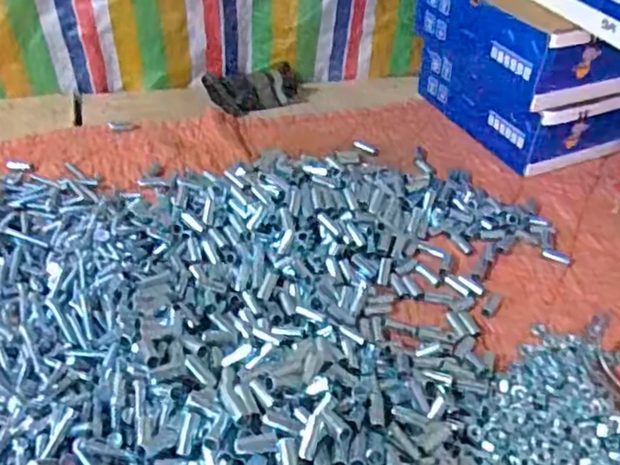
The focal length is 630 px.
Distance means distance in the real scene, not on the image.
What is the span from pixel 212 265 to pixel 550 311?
38.8cm

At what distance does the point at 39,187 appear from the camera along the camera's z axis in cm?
78.4

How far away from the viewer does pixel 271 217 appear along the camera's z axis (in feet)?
2.462

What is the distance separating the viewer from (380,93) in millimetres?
1059

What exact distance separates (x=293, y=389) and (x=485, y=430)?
7.34 inches

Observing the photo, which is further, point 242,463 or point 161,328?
point 161,328

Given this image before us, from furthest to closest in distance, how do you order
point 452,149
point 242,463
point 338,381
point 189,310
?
1. point 452,149
2. point 189,310
3. point 338,381
4. point 242,463

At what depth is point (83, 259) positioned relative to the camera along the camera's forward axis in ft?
2.210

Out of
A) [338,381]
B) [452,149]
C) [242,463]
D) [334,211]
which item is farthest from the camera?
[452,149]

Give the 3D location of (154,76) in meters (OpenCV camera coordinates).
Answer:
(-0.247, -0.248, 0.994)

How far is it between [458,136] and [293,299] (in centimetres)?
43.4

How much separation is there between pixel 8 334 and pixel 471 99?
71.1 centimetres

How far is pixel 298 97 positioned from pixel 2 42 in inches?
17.60

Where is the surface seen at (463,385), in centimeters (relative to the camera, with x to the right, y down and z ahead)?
(15.0, 15.0, 62.0)

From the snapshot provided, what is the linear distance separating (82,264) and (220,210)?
0.176 metres

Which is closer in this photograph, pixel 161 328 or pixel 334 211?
pixel 161 328

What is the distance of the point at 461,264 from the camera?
0.762 meters

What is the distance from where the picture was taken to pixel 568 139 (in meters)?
0.880

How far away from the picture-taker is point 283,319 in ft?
2.141

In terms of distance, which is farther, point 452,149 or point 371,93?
point 371,93

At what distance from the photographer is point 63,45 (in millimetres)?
921

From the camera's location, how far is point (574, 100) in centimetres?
83.2

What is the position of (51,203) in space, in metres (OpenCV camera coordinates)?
(-0.311, -0.035, 0.752)
